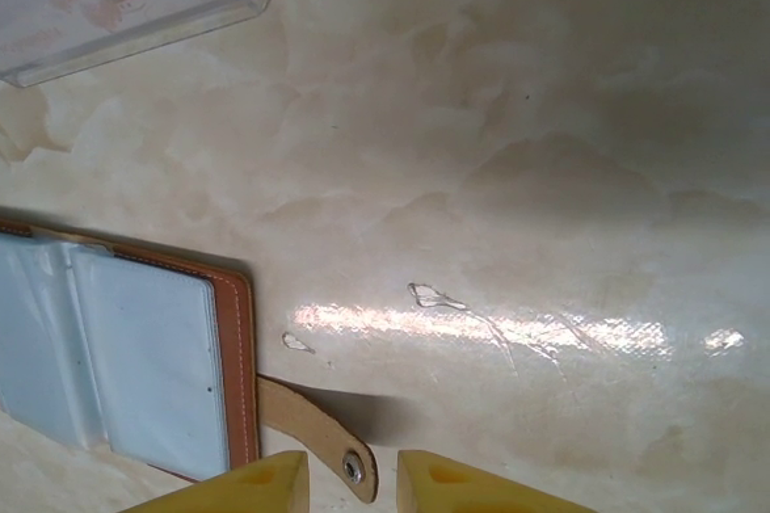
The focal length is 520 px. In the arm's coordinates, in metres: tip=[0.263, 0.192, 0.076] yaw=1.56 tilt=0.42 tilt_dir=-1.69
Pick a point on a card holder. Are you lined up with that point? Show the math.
Card holder: at (101, 340)
Going straight down, the gripper lands at: (446, 316)
Offset right in the image: about -0.128 m
Offset up in the image: about -0.029 m
Image right, in the arm's axes = (cos(yaw), sin(yaw)) = (cos(1.56), sin(1.56)) = (0.011, 1.000)
Image up, in the arm's axes = (-sin(yaw), cos(yaw)) = (-1.000, 0.011)
Move = offset right * image right + offset up * image up = -0.128 * (0.011, 1.000) + (-0.029) * (-1.000, 0.011) = (0.028, -0.128) m
Target = tip + move = (0.263, 0.192) + (0.028, -0.128) = (0.291, 0.064) m
Distance to move = sqrt(0.028^2 + (-0.128)^2) = 0.131 m
Lined up (within 0.02 m)? 0.131 >= 0.02, so no
